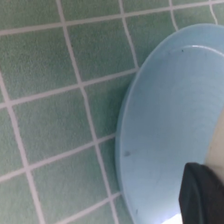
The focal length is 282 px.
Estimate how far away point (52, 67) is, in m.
0.157
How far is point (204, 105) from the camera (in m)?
0.204
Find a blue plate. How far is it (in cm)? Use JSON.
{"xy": [170, 126], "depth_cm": 19.0}
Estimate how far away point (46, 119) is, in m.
0.154
